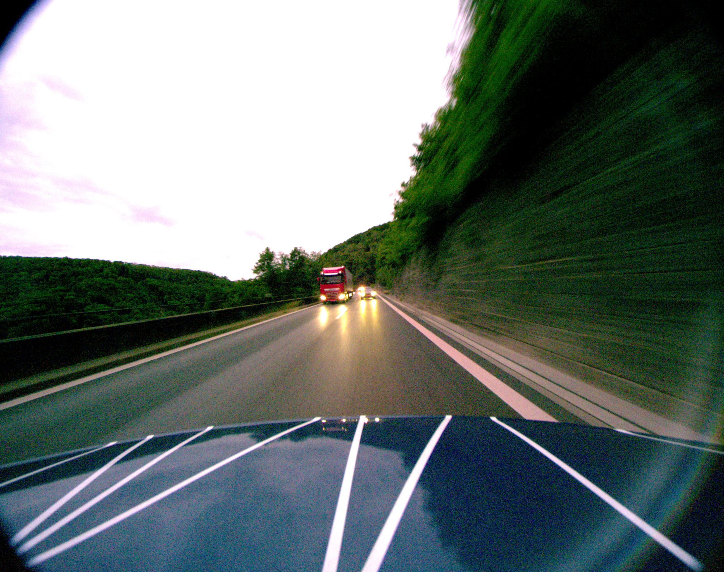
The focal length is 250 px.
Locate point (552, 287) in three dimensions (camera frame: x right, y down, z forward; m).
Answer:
(3.38, -0.02, 4.56)

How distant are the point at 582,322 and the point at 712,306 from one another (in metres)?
1.39

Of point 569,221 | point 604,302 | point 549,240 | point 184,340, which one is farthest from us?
point 184,340

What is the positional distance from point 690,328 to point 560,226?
106 inches

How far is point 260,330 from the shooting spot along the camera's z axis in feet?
35.3

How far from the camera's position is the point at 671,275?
2788 mm

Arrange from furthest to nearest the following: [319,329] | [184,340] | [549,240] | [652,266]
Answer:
1. [319,329]
2. [184,340]
3. [549,240]
4. [652,266]

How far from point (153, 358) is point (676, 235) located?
996 cm

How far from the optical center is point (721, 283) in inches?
94.2

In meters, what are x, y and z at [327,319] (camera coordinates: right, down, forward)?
(-1.90, 1.65, 13.51)

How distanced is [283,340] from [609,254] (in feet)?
26.6

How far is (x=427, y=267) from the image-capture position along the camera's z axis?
612 inches

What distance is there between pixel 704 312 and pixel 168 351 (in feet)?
32.7

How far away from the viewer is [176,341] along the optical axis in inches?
327

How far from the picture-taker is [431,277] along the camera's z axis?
1406cm

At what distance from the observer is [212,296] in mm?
75074

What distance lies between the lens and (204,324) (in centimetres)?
978

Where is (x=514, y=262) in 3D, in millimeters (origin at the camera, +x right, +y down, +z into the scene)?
(3561, -619, 5987)

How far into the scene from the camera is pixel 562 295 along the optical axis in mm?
4257

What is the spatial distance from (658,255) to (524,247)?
2.76 metres

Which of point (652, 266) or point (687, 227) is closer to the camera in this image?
point (687, 227)

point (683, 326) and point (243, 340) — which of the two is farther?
point (243, 340)
